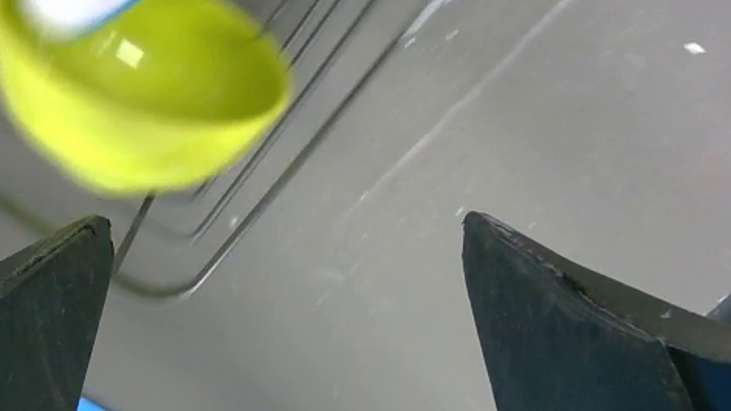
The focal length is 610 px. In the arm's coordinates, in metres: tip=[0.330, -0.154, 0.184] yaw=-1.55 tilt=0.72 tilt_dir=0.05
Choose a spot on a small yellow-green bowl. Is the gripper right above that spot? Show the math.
Small yellow-green bowl: at (202, 92)
Going straight down, the gripper lands at: (296, 139)
Gap right in the picture: about -0.035 m
Gap up in the picture: about 0.028 m
Picture right, in the arm's axes = (cos(yaw), sin(yaw)) = (cos(-1.55), sin(-1.55)) = (0.021, -1.000)
Picture up, in the arm's axes = (-sin(yaw), cos(yaw)) = (1.000, 0.021)
Move = gap right * picture right + gap up * picture up = -0.035 * (0.021, -1.000) + 0.028 * (1.000, 0.021) = (0.027, 0.036) m
Target = tip + move = (0.330, -0.154) + (0.027, 0.036) = (0.357, -0.118) m
Length of the move = sqrt(0.027^2 + 0.036^2) = 0.045 m
Lined up (within 0.02 m)? 0.045 >= 0.02, so no
